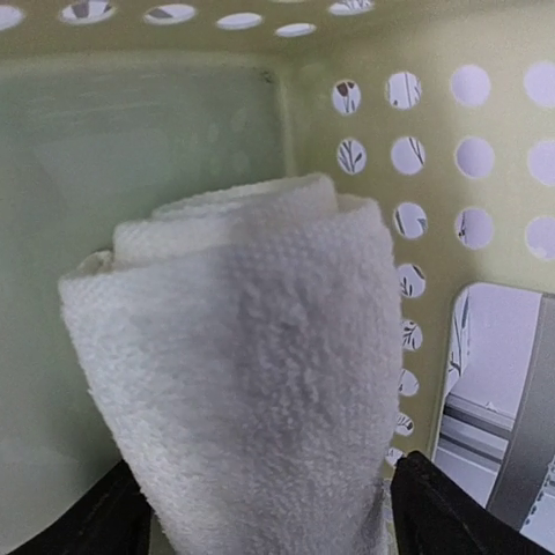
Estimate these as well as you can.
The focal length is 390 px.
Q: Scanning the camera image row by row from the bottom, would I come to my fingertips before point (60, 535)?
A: No.
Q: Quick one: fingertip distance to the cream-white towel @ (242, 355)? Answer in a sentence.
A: From the fingertips, the distance to the cream-white towel @ (242, 355) comes to 5.4 centimetres.
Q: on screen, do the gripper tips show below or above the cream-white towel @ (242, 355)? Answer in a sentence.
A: The gripper tips appear below the cream-white towel @ (242, 355) in the shot.
